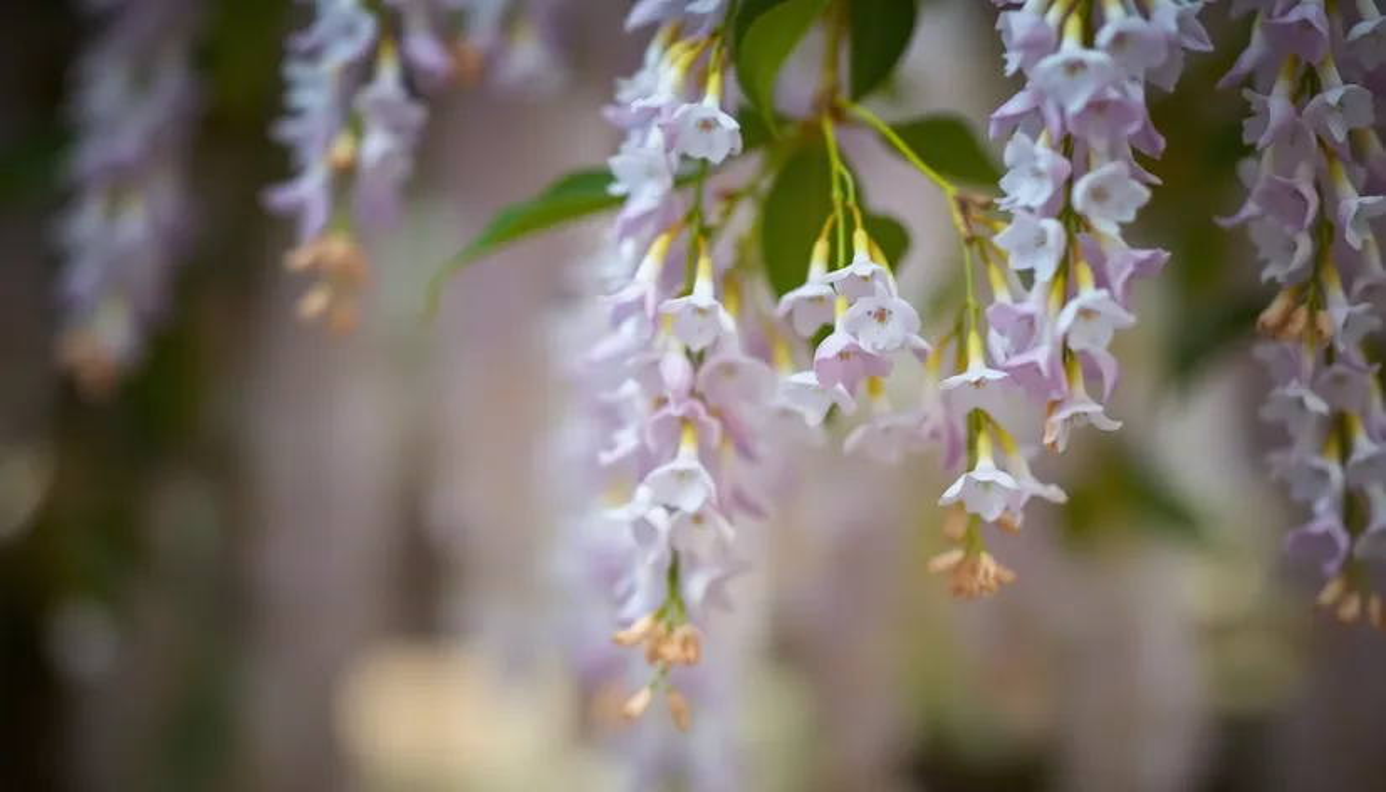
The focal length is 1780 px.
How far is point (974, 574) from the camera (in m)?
0.405
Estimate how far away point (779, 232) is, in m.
0.448
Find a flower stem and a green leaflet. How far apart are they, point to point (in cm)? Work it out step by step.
Flower stem: pixel (836, 188), depth ≈ 40.6 cm
Green leaflet: pixel (531, 220), depth ≈ 44.8 cm
Offset in the image plane ≈ 7.4 cm
Depth offset = 44.8 - 40.6 = 4.2 cm
Total distance = sqrt(offset in the image plane^2 + depth offset^2) = sqrt(7.4^2 + 4.2^2) = 8.5 cm
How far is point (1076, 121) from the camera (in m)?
0.377
